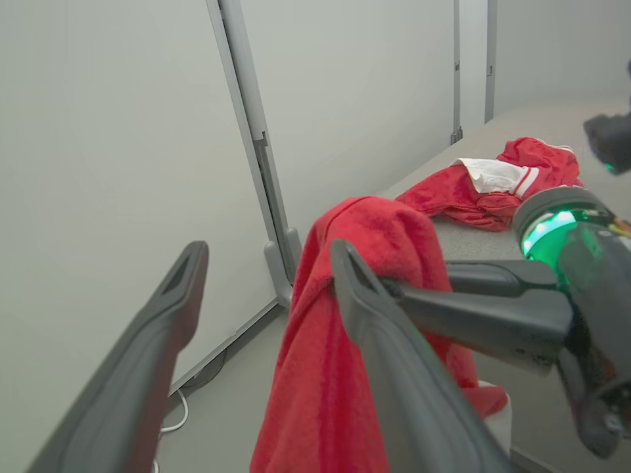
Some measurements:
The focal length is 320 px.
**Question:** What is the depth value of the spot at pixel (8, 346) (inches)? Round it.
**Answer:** approx. 17 in

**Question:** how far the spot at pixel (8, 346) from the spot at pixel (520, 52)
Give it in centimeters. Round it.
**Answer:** approx. 163 cm

